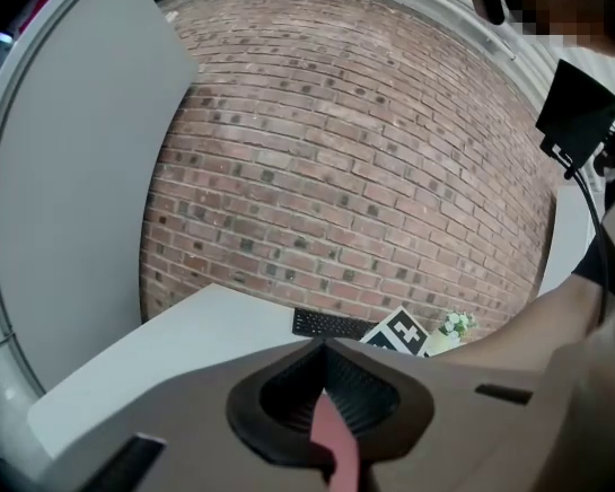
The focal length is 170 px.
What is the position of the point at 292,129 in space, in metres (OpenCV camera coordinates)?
(-0.054, -0.387, 0.507)

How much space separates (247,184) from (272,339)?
46.7cm

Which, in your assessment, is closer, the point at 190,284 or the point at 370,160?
the point at 370,160

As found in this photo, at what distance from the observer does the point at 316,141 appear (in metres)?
0.511

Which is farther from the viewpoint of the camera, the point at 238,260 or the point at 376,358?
the point at 238,260

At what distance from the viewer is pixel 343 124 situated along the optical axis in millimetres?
501

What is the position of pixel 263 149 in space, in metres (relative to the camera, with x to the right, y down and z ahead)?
(-0.147, -0.317, 0.517)

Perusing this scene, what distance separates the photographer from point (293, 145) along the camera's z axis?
514mm

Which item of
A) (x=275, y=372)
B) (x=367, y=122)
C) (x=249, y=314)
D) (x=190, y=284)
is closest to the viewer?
(x=275, y=372)

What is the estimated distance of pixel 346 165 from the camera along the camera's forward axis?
0.519m

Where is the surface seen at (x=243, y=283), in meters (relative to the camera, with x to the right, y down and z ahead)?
(-0.226, 0.130, 0.571)

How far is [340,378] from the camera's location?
79 millimetres

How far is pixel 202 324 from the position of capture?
34.9 centimetres

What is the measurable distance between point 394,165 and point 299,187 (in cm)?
33.5

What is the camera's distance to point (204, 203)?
54.1cm

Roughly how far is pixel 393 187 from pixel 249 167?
1.582ft

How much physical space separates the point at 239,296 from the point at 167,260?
338mm

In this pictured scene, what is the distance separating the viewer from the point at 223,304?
1.523ft

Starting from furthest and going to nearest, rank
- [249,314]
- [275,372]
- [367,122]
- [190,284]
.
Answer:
[190,284] → [367,122] → [249,314] → [275,372]

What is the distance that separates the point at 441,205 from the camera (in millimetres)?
525

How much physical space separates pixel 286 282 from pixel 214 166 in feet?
1.539

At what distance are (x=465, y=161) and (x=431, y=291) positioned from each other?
0.569 metres

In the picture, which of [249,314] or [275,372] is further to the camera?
[249,314]
